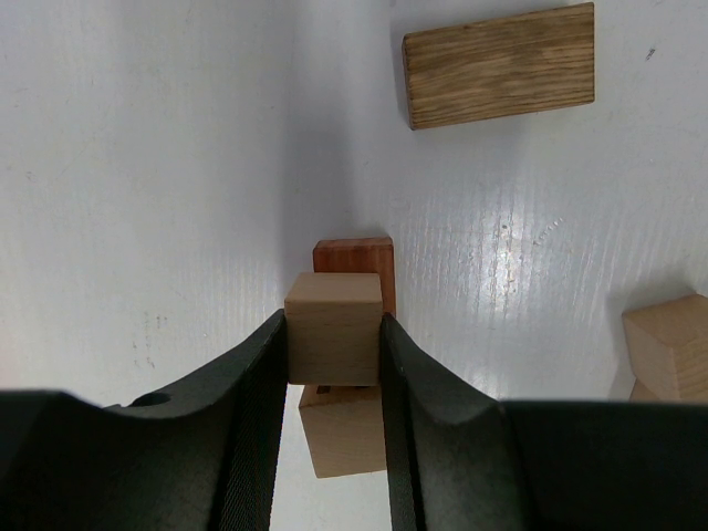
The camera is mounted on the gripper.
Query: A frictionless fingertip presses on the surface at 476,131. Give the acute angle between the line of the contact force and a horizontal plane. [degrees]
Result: 90°
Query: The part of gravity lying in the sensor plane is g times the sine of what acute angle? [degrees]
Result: 16°
